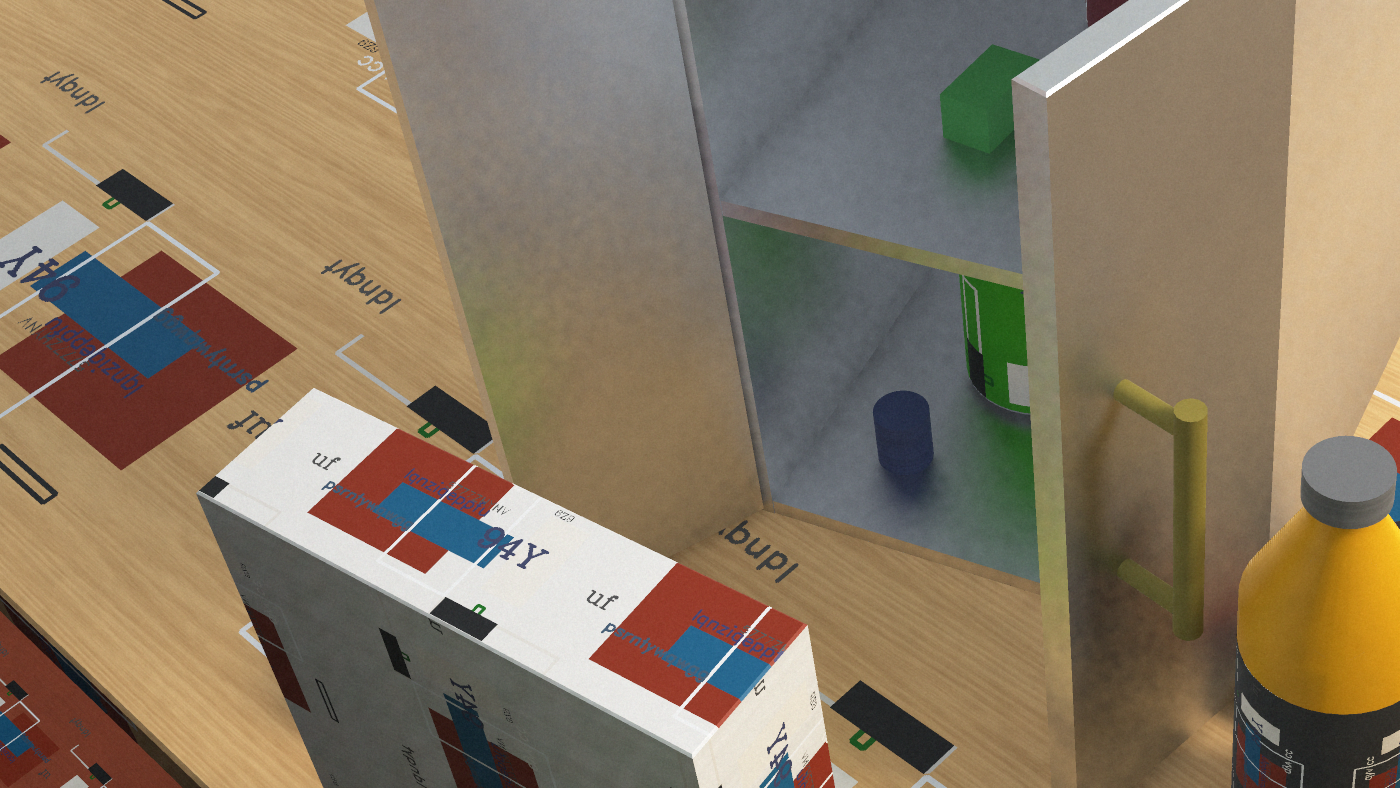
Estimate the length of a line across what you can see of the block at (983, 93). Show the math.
Actual span ≈ 4.5 cm
Opposite edges: (965, 144), (1000, 47)
Span in pixels = sqrt((1000 - 965)^2 + (144 - 47)^2) = 103 px
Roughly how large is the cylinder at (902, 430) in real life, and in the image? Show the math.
Actual span ≈ 3.9 cm
Opposite edges: (899, 391), (907, 474)
Span in pixels = sqrt((907 - 899)^2 + (474 - 391)^2) = 83 px
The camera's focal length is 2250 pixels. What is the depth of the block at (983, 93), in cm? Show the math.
Distance from the camera = focal length * actual span / span in pixels = 2250 * 4.5 / 103 = 98.3 cm
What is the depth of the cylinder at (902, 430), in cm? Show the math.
Distance from the camera = focal length * actual span / span in pixels = 2250 * 3.9 / 83 = 105.7 cm
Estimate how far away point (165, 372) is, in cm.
118.8
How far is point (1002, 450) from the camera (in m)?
1.050
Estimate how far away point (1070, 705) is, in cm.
84.4
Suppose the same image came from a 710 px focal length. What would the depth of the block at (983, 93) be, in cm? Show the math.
Distance from the camera = focal length * actual span / span in pixels = 710 * 4.5 / 103 = 31.0 cm
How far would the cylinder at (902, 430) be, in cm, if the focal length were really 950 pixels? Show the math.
Distance from the camera = focal length * actual span / span in pixels = 950 * 3.9 / 83 = 44.6 cm
